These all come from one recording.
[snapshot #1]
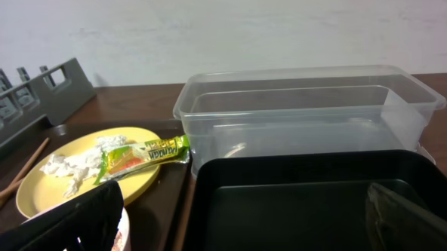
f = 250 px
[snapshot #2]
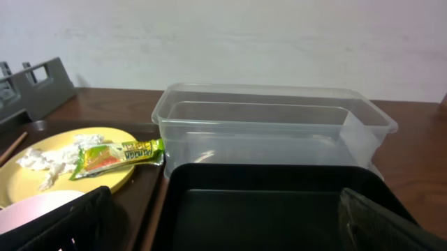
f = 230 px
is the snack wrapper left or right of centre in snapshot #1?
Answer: Left.
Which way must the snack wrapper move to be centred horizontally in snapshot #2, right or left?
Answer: Right.
